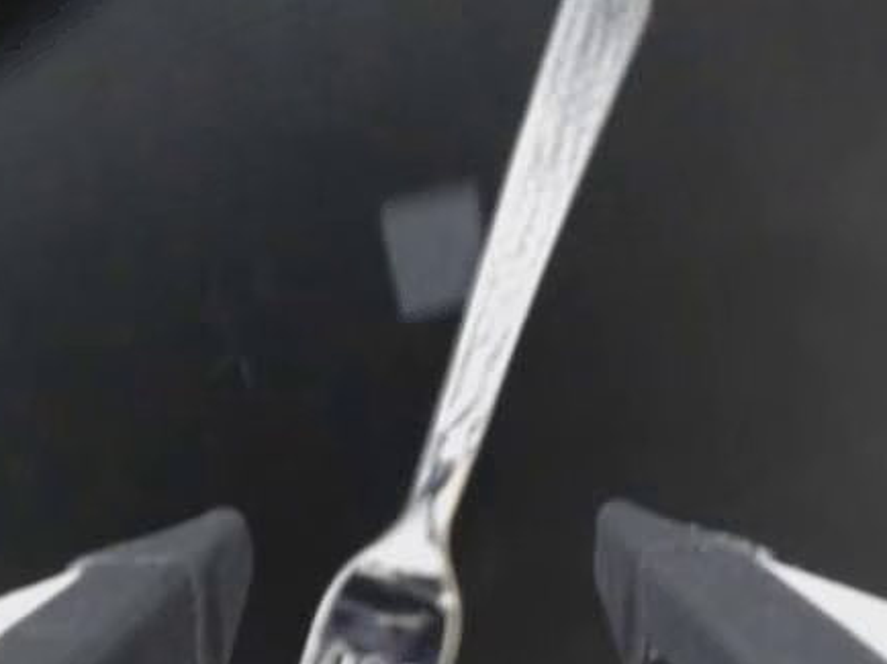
For a 3.9 centimetres opening, is the tape square narrow enough? Yes.
What is the distance between the fork at (417, 587) and the tape square at (432, 250), measured point to point? (in cm) A rough figure will do. 6 centimetres.
How far back from the lens is the fork? (in cm) A rough figure will do. 25 centimetres.
